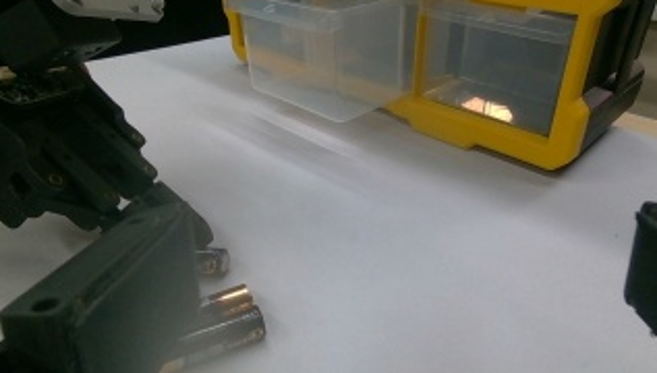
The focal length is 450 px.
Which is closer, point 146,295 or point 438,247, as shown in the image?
point 146,295

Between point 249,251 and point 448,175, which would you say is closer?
point 249,251

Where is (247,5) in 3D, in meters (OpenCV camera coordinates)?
(-0.059, -0.134, 0.339)

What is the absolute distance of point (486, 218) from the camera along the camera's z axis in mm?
264

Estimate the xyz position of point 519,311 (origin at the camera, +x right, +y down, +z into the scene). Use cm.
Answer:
(8.9, 5.8, 20.1)

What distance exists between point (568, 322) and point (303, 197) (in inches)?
6.51

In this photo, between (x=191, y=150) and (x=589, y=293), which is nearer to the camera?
(x=589, y=293)

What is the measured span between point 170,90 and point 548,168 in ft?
1.178

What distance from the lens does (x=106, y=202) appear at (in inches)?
8.25

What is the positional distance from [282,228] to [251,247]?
0.073 ft

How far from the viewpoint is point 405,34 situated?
34.6cm

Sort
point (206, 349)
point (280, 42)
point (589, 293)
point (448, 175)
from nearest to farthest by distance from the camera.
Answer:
point (206, 349) → point (589, 293) → point (448, 175) → point (280, 42)

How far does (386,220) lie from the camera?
26.6 centimetres

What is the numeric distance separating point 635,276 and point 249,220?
21.5 cm

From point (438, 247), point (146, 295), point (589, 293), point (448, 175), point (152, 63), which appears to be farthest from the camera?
point (152, 63)

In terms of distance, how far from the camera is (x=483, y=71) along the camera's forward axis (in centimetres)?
32.2

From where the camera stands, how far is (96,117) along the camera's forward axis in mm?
241

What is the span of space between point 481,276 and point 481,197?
75 mm

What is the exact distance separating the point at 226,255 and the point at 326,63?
14.8 centimetres

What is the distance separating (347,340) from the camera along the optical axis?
0.192m

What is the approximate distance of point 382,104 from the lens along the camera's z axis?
0.349 m

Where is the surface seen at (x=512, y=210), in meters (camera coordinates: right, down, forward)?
(0.114, 0.015, 0.270)

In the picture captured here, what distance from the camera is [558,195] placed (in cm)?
28.3
